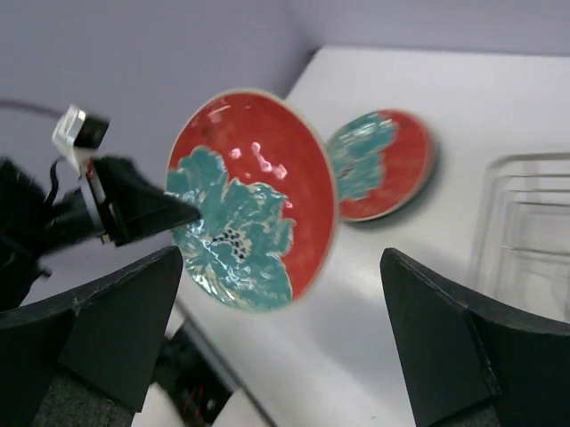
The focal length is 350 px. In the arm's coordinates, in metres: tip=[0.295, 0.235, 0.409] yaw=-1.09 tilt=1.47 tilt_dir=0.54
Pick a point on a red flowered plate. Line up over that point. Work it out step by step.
Red flowered plate: at (248, 164)
Going straight down, the gripper lands at: (468, 373)
Error right in the image ≈ -0.104 m
Error up in the image ≈ 0.162 m
Image right, in the arm's axes = (cos(yaw), sin(yaw)) = (cos(-1.09), sin(-1.09)) = (0.462, -0.887)
Image up, in the arm's axes = (-sin(yaw), cos(yaw)) = (0.887, 0.462)
Move = error right × image right + error up × image up = -0.104 × (0.462, -0.887) + 0.162 × (0.887, 0.462) = (0.096, 0.167) m
Target = tip + move = (0.295, 0.235) + (0.096, 0.167) = (0.391, 0.402) m
Distance to move = √(0.096² + 0.167²) = 0.193 m
Lined up already (within 0.02 m)? 0.193 ≥ 0.02, so no
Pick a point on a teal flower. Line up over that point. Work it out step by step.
Teal flower: at (232, 249)
Going straight down, the gripper lands at: (468, 373)
Error right in the image ≈ -0.152 m
Error up in the image ≈ 0.100 m
Image right, in the arm's axes = (cos(yaw), sin(yaw)) = (cos(-1.09), sin(-1.09)) = (0.462, -0.887)
Image up, in the arm's axes = (-sin(yaw), cos(yaw)) = (0.887, 0.462)
Move = error right × image right + error up × image up = -0.152 × (0.462, -0.887) + 0.100 × (0.887, 0.462) = (0.018, 0.181) m
Target = tip + move = (0.295, 0.235) + (0.018, 0.181) = (0.313, 0.416) m
Distance to move = √(0.018² + 0.181²) = 0.182 m
Lined up already (within 0.02 m)? 0.182 ≥ 0.02, so no
